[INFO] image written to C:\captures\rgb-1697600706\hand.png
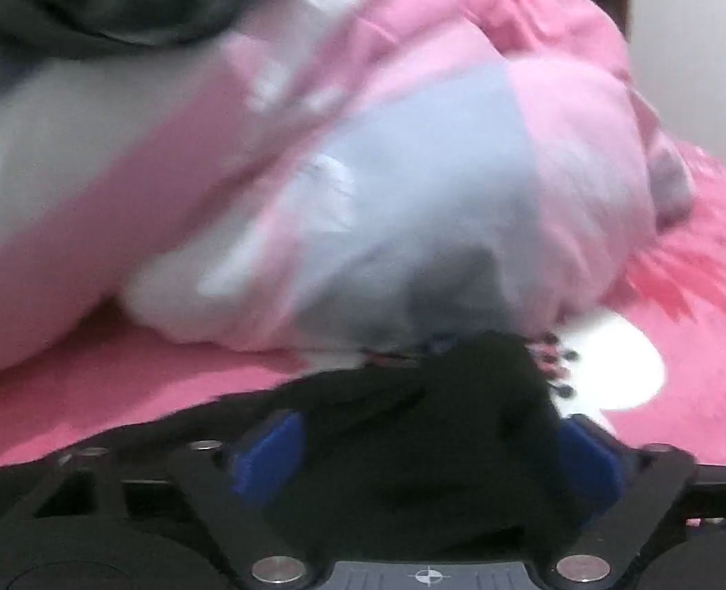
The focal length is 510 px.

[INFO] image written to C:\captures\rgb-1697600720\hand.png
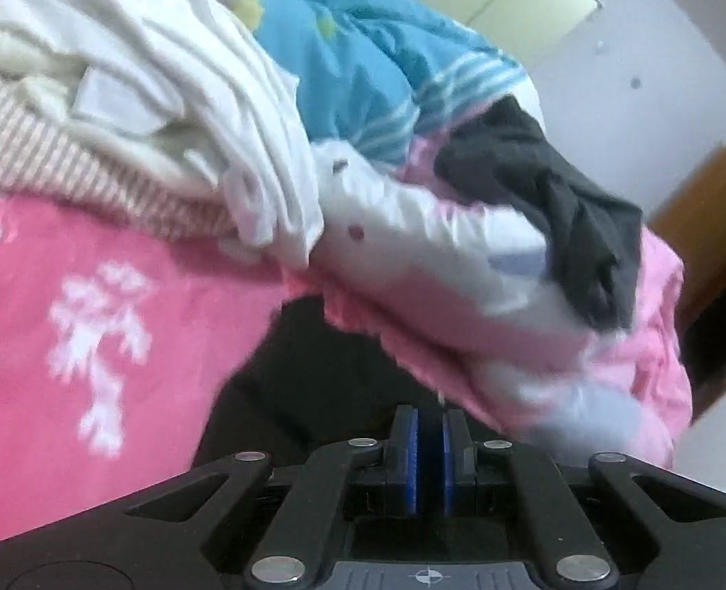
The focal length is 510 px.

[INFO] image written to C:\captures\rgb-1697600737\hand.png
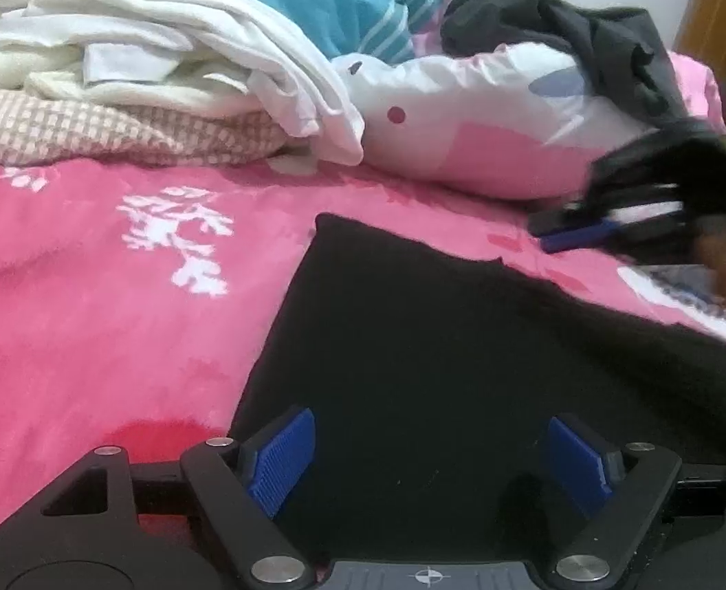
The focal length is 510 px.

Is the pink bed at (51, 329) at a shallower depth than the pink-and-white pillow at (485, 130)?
Yes.
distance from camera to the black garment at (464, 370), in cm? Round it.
Estimated at 19 centimetres.
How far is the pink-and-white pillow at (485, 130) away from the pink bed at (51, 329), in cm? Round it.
Close to 48 centimetres.
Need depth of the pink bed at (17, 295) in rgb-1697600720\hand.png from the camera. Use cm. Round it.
Around 24 centimetres.
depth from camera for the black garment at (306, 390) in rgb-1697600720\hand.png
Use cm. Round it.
39 centimetres.
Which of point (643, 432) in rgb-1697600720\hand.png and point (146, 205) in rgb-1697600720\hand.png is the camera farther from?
Point (643, 432) in rgb-1697600720\hand.png, I'd say.
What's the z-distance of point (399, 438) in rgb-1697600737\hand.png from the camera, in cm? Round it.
I'd say 15 centimetres.
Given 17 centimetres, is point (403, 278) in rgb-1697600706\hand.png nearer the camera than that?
No.
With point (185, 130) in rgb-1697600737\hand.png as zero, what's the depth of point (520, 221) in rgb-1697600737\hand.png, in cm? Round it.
Roughly 21 centimetres.
